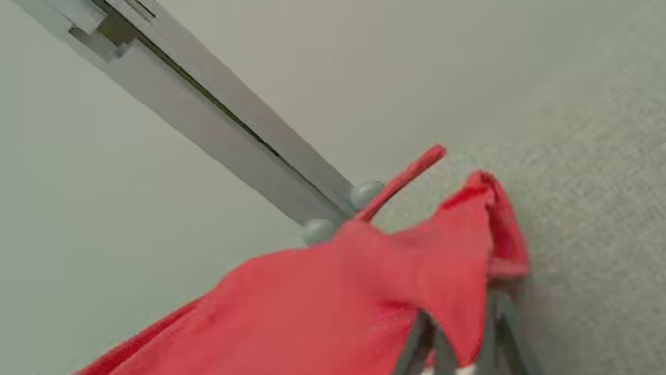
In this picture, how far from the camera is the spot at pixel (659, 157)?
6.9 in.
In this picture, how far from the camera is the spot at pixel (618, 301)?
5.8 in.
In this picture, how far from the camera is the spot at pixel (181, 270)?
26.8 in.
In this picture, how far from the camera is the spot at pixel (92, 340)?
28.9 in.
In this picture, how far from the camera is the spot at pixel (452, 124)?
22.9 in.
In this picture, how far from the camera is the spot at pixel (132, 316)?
28.2 in.
